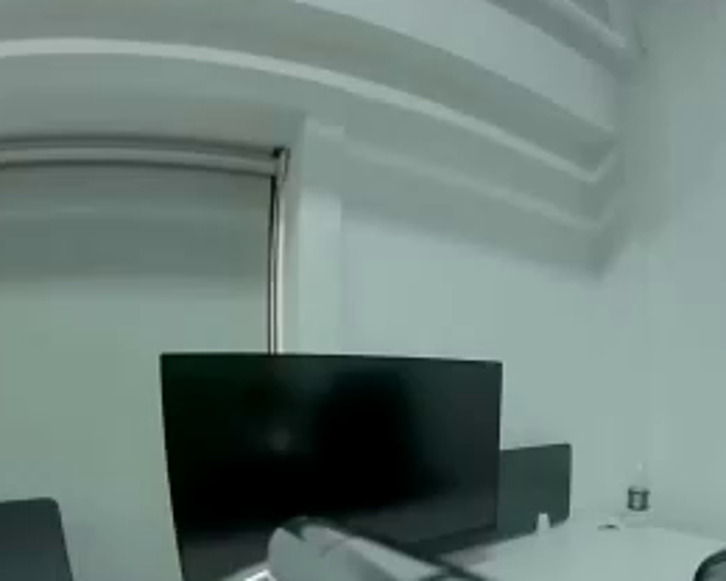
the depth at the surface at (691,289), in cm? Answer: 102.1 cm.
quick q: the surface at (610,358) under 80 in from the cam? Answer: Yes.
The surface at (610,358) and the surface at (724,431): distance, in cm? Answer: 42.5 cm.
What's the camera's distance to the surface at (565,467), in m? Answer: 1.003 m.
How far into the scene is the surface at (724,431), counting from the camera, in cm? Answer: 83.6 cm.
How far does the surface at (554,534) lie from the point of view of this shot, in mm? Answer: 897 mm.
